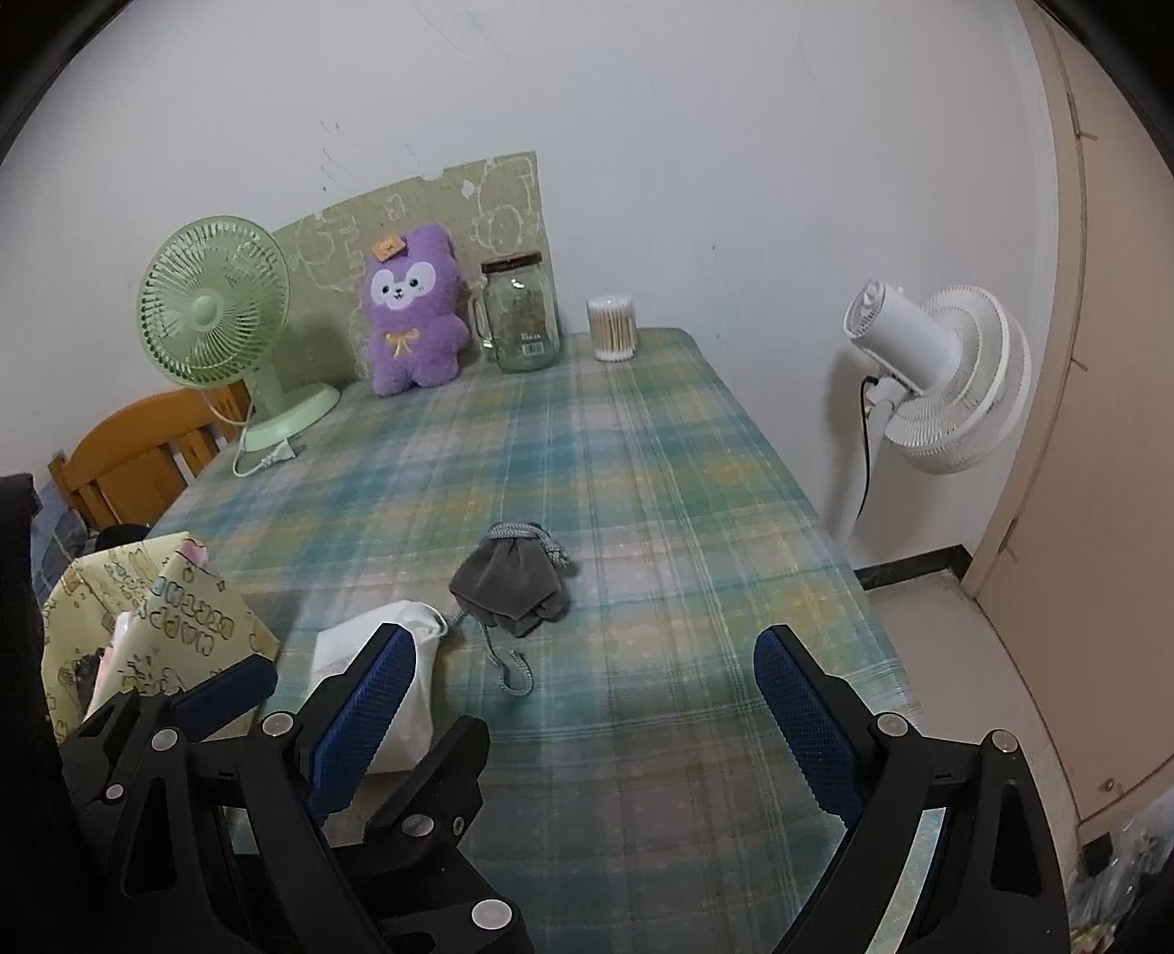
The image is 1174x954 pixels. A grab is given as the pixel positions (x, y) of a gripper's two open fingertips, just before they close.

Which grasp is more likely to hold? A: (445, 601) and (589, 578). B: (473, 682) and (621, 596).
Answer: A

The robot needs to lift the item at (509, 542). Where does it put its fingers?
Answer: [[442, 616], [587, 566]]

